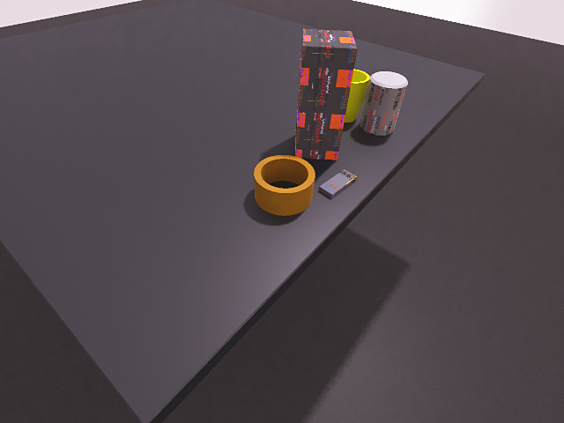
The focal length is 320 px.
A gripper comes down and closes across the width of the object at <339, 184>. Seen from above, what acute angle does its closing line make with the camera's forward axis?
approximately 45 deg

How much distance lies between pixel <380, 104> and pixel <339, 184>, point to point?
approximately 8 in

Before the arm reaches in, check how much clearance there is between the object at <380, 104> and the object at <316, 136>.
approximately 3 in

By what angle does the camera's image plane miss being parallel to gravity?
approximately 45 deg

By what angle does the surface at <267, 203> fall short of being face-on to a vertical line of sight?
approximately 90 deg

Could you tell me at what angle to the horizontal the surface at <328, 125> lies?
approximately 90 deg

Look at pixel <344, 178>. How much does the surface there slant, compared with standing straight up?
approximately 89 deg

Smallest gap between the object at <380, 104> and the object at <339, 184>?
approximately 6 in

